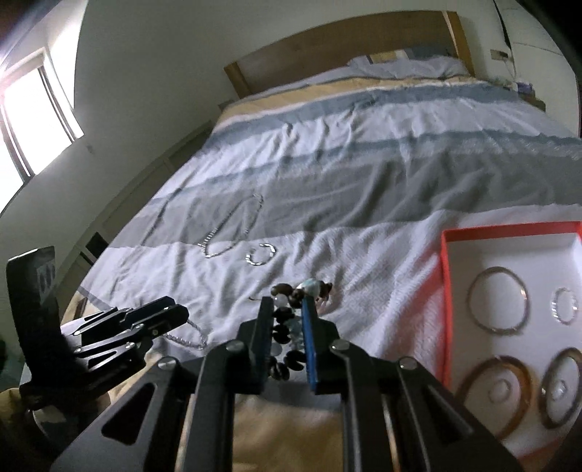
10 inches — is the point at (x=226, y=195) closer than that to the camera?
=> No.
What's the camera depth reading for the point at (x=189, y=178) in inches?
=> Roughly 28.6 inches.
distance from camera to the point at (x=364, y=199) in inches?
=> Roughly 11.1 inches.
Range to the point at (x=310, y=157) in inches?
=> Roughly 17.7 inches.
